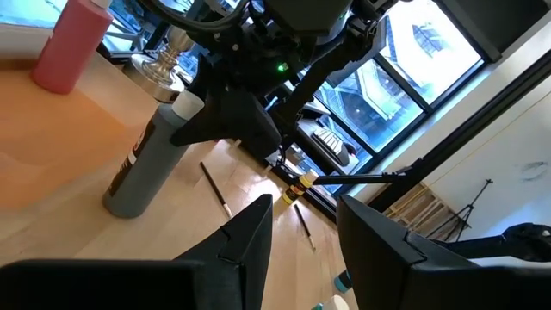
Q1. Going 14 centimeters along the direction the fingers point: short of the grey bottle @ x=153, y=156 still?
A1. yes

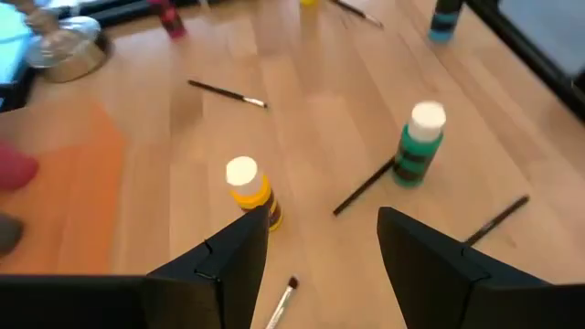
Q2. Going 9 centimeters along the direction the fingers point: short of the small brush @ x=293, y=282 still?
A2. yes

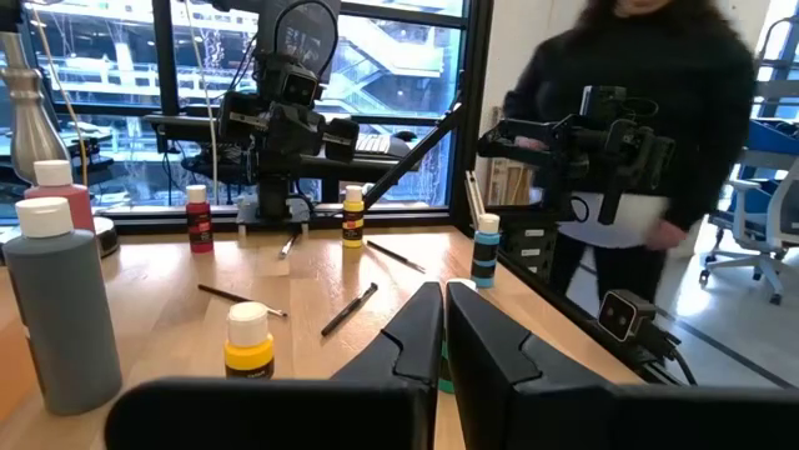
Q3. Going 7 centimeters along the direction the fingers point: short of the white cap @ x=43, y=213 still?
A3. yes

